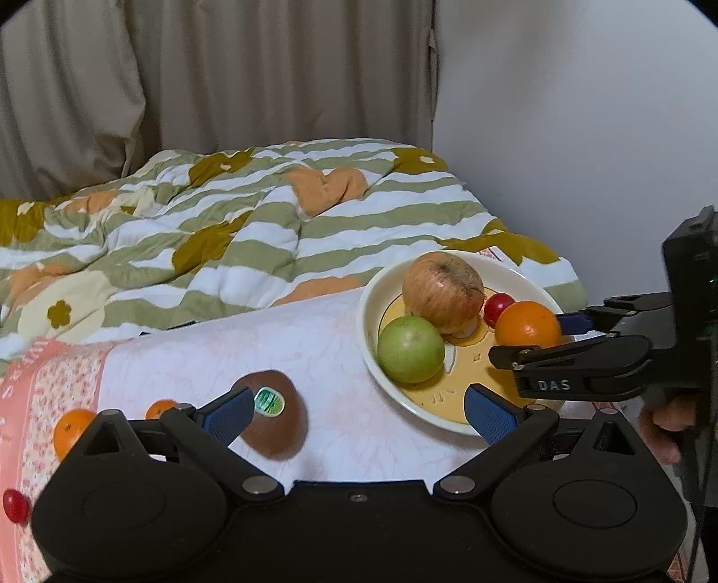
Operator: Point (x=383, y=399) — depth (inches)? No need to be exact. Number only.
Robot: 10
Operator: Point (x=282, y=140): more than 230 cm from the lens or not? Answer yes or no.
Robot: No
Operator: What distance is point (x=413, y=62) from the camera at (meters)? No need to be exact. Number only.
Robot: 1.03
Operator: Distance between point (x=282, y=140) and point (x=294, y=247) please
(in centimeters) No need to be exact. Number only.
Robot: 79
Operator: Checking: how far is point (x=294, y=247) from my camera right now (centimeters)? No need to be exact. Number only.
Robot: 68
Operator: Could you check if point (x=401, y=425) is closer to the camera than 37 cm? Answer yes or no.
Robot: Yes
